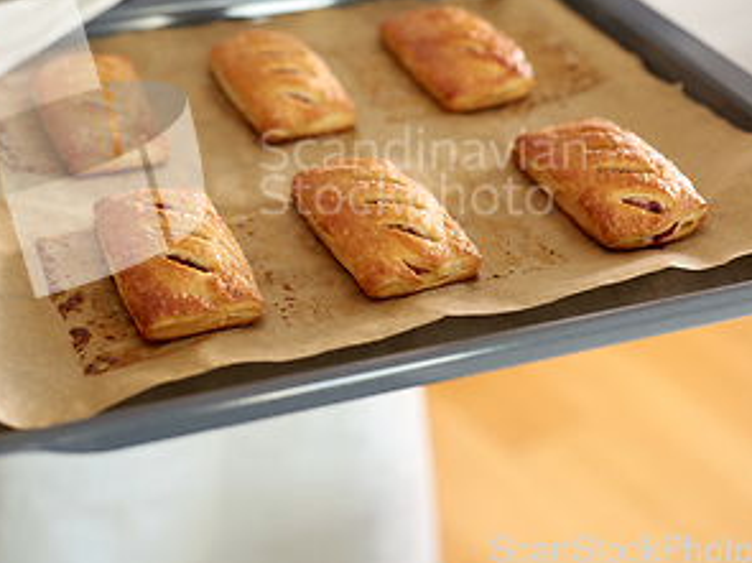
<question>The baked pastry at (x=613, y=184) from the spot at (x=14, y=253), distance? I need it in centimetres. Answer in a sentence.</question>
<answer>The spot at (x=14, y=253) lies at a distance from the baked pastry at (x=613, y=184) of about 28.3 centimetres.</answer>
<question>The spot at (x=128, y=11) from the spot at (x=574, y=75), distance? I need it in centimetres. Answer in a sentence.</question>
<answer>The spot at (x=574, y=75) lies at a distance from the spot at (x=128, y=11) of about 25.2 centimetres.</answer>
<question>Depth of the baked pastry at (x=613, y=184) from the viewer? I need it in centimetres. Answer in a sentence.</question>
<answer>The camera sees the baked pastry at (x=613, y=184) at a depth of 70.1 centimetres.</answer>
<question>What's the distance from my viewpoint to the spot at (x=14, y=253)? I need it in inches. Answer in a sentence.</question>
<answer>The depth of the spot at (x=14, y=253) is 26.9 inches.</answer>
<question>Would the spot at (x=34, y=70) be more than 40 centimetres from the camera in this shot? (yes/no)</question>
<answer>Yes.</answer>
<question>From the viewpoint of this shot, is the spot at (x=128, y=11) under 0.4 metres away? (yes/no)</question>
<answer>No.</answer>
